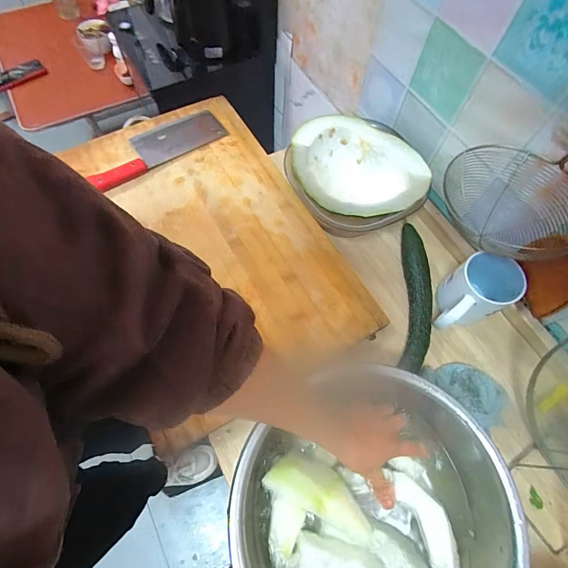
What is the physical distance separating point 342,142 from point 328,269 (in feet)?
0.726

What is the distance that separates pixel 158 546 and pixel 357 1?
4.581ft

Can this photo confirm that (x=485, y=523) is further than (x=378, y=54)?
No

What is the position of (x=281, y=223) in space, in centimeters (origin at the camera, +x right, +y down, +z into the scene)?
(-0.3, -10.2, 56.1)

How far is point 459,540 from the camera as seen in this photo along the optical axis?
379 millimetres

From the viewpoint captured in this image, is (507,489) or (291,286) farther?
(291,286)

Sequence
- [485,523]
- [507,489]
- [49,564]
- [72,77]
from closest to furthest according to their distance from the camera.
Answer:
1. [49,564]
2. [507,489]
3. [485,523]
4. [72,77]

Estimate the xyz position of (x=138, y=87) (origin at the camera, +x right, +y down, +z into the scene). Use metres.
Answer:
(-0.459, -0.620, 1.046)

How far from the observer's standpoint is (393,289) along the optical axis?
531mm

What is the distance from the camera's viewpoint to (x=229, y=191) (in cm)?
58.3

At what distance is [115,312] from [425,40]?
1.825 feet

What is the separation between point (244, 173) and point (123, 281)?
0.484 metres

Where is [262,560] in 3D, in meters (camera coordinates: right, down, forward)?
(-0.022, 0.292, 0.351)

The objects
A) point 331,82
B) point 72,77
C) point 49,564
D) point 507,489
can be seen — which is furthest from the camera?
point 72,77

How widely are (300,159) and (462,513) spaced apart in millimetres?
510

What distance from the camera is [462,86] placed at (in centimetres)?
44.7

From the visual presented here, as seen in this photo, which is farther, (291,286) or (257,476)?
(291,286)

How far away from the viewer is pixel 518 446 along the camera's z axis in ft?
1.479

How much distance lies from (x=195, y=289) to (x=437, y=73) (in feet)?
1.651

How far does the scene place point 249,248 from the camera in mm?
535

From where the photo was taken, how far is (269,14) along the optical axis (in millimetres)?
765

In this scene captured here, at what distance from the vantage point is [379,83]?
0.576 m

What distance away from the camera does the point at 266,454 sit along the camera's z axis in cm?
40.0
